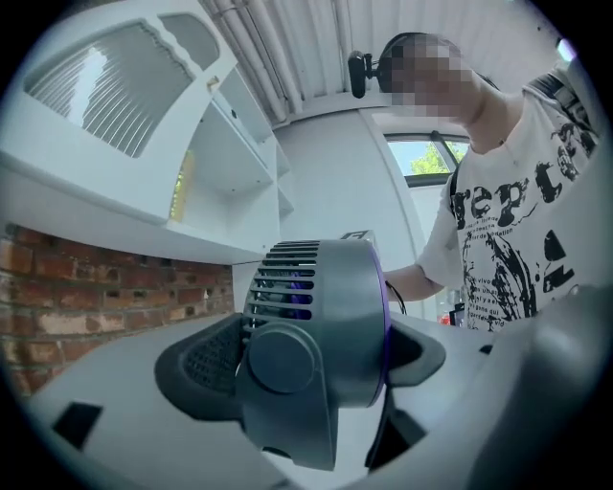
- Checking: how far is the spot at <301, 120> from the spot at <393, 122>? Use inches.
= 46.7
- Checking: how far is the spot at <319, 236> from the spot at <282, 137>? Use inches.
= 46.6
- Checking: how far is the spot at <326, 203> from the spot at <330, 177>? Use inches.
= 9.5
- How far into the scene is the spot at <330, 177>, counting from the camera? Use inches.
= 43.3
